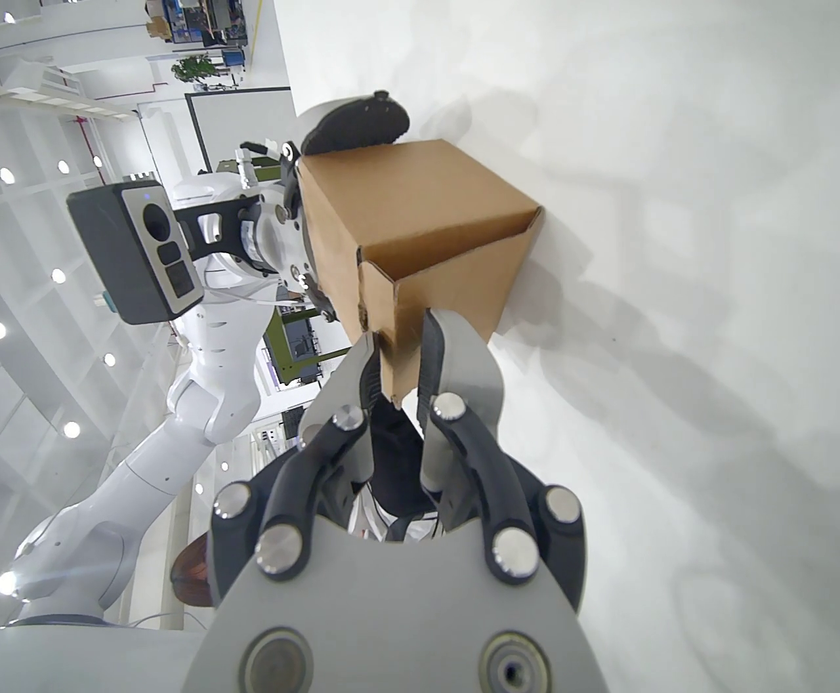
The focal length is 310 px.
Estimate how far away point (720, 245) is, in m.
0.079
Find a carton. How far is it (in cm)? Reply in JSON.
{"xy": [412, 227], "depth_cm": 11.2}
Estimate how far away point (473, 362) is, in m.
0.090
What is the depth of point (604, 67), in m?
0.092
